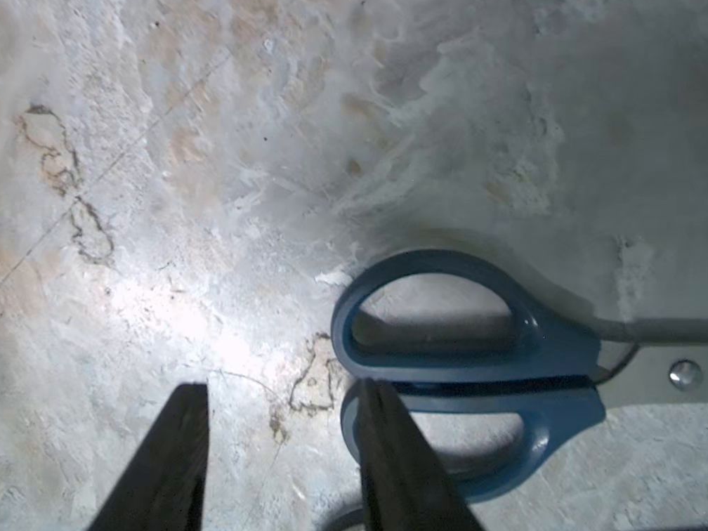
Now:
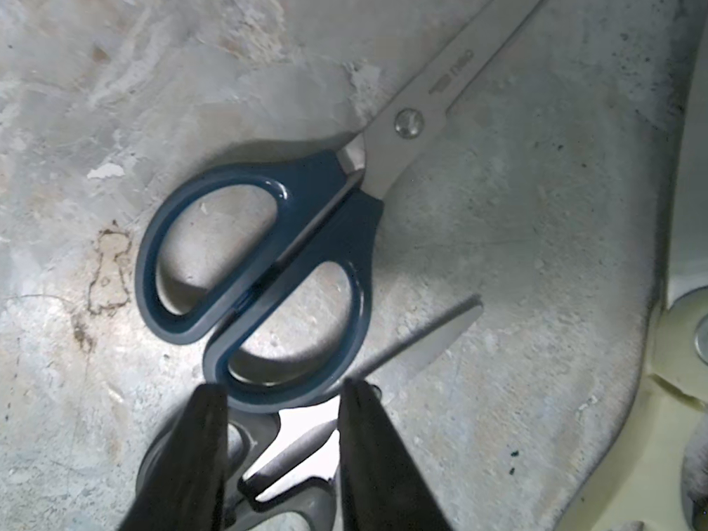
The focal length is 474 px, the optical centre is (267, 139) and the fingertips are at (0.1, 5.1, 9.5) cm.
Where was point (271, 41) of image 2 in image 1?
[539, 195]
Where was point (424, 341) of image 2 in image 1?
out of view
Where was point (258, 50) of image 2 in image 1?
[522, 200]
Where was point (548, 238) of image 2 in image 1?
out of view
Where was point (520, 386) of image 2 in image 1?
out of view
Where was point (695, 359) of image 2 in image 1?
out of view
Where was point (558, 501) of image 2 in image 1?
out of view
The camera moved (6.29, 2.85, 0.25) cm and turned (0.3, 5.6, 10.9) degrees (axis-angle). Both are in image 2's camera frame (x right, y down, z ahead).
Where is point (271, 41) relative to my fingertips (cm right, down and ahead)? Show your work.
Same point in image 1: (539, 195)
Lens distortion: small
Without the rotation = (539, 195) rotated by (-0.3, -5.6, -10.9) degrees = (486, 149)
Shift in x = 486 - 271 = 215 px
Pixels from centre = 486 - 267 = 219 px
Depth = (focal length × move right - pixels from centre × move ahead) / shift = (474 × 6.29 - 219 × 0.25) / 215 = (2981.46 - 54.75) / 215 = 2926.71 / 215 = 13.6 cm
Right of the camera ≈ 0.1 cm
Down from the camera ≈ -2.6 cm
From the fingertips = (right, down, depth) - fingertips = (0.1, -2.6, 13.6) - (0.1, 5.1, 9.5) = (0.0, -7.7, 4.1) cm
Would closing now pinch that exact spot? no
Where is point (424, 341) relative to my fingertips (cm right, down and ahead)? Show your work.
Same point in image 1: out of view, so can't triangulate
Estimated depth ≈ 13.9 cm
Right of the camera ≈ 4.6 cm
Down from the camera ≈ 5.5 cm
From the fingertips = (right, down, depth) - fingertips = (4.6, 5.5, 13.9) - (0.1, 5.1, 9.5) = (4.5, 0.4, 4.4) cm
Would closing now pinch that exact spot? no
